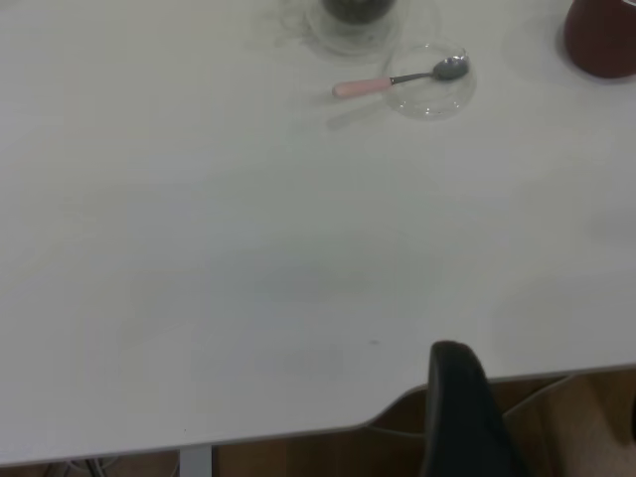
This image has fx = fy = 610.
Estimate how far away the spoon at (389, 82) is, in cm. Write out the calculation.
Actual size: about 13.2 cm
Opposite edges: (335, 96), (468, 64)
Size in the image = sqrt((468 - 335)^2 + (96 - 64)^2) = 137 px
Distance = focal length * actual size / size in the image = 610 * 13.2 / 137 = 58.8 cm
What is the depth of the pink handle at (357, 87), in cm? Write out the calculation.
Actual size: about 5.7 cm
Opposite edges: (332, 91), (391, 84)
Size in the image = sqrt((391 - 332)^2 + (91 - 84)^2) = 59 px
Distance = focal length * actual size / size in the image = 610 * 5.7 / 59 = 58.9 cm
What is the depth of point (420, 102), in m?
0.572
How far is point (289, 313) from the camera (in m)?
0.487
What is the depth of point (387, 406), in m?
0.458
